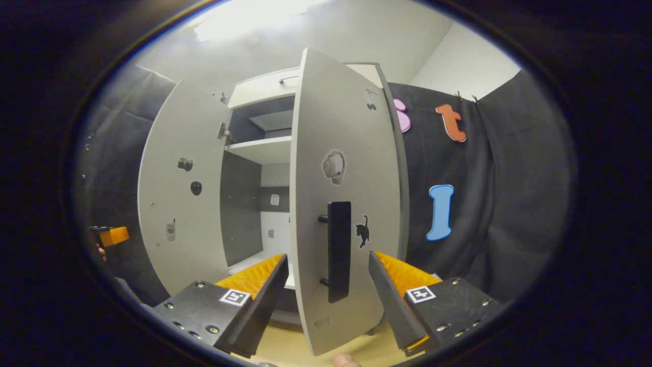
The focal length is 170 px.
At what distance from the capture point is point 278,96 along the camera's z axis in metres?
0.394

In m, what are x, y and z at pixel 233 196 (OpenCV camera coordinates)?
(-0.301, 0.034, 0.463)

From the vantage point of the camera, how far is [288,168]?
0.661 m

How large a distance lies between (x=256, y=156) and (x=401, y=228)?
1.669 feet

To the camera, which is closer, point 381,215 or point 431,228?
point 381,215

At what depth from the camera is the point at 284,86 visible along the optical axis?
396mm

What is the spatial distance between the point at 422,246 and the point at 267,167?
86.5 centimetres

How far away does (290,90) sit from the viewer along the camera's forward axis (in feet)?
1.290

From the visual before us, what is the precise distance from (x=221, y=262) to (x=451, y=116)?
1253 mm

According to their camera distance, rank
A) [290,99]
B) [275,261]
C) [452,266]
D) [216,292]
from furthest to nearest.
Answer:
[452,266]
[290,99]
[275,261]
[216,292]

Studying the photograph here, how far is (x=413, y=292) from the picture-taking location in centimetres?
6.4

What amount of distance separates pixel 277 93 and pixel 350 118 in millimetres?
306

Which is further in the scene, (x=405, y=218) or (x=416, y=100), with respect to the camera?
(x=416, y=100)

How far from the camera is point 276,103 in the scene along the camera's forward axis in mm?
427

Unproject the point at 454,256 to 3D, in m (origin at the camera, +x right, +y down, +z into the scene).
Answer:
(0.735, 0.451, 0.638)

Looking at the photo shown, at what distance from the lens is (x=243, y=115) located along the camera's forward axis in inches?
18.50

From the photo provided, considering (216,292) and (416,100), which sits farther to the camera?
(416,100)

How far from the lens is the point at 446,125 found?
0.647m

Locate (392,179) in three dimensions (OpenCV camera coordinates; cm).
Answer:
(13.9, -1.8, 32.1)

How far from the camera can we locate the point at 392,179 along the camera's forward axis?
0.322 meters

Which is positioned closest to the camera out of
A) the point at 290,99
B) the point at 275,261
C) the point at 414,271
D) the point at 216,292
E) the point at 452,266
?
the point at 216,292

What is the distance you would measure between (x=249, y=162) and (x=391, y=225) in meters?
0.534

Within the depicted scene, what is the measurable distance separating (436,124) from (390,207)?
2.339 feet
